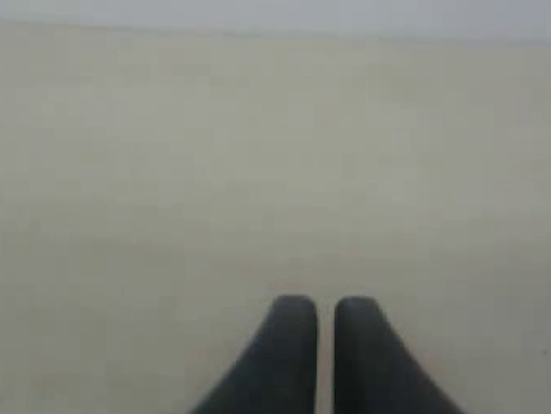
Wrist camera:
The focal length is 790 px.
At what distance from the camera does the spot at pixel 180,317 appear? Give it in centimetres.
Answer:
approximately 39.8 centimetres
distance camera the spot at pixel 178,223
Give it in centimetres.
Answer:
approximately 46.0 centimetres
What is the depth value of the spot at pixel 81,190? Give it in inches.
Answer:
approximately 19.2 inches
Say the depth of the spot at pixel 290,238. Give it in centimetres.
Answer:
approximately 45.0 centimetres
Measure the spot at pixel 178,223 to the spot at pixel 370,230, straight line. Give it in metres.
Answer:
approximately 0.110 metres
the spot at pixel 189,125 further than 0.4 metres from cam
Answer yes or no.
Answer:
yes
